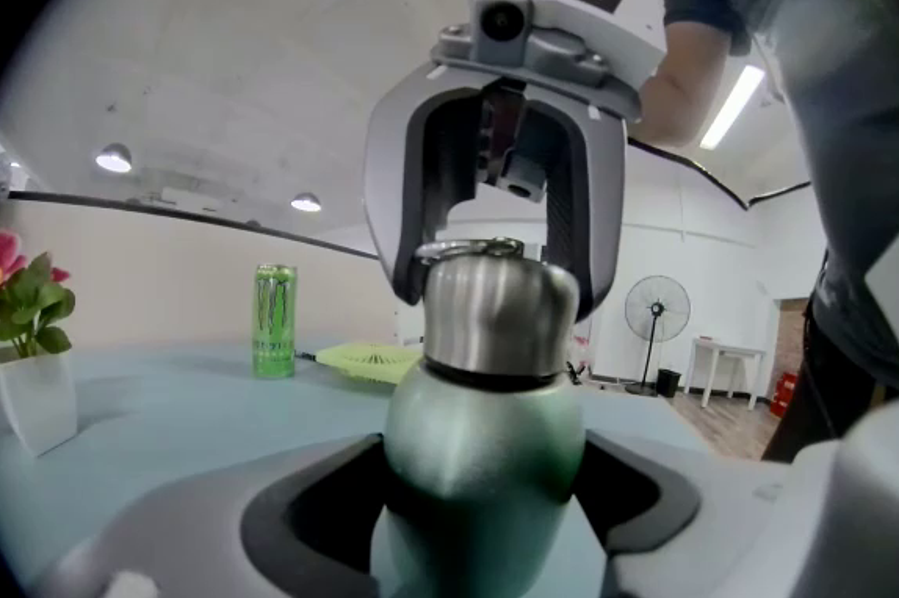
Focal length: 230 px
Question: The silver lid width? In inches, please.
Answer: 2.1 in

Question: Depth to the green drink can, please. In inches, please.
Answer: 10.1 in

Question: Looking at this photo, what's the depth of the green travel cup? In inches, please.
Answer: 2.8 in

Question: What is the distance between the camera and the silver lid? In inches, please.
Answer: 2.8 in

